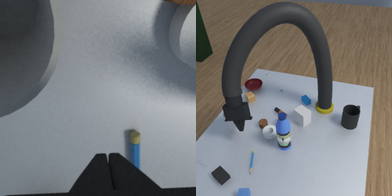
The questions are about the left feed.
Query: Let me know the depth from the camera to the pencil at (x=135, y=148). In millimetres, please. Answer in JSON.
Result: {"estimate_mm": 234}
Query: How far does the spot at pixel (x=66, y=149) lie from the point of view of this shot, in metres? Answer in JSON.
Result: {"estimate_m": 0.233}
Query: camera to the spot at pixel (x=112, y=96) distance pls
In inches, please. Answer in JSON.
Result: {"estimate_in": 8.4}
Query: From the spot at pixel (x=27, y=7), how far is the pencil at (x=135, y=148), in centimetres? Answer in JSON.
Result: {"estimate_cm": 16.2}
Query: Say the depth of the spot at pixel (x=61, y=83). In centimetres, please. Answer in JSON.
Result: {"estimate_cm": 19.8}
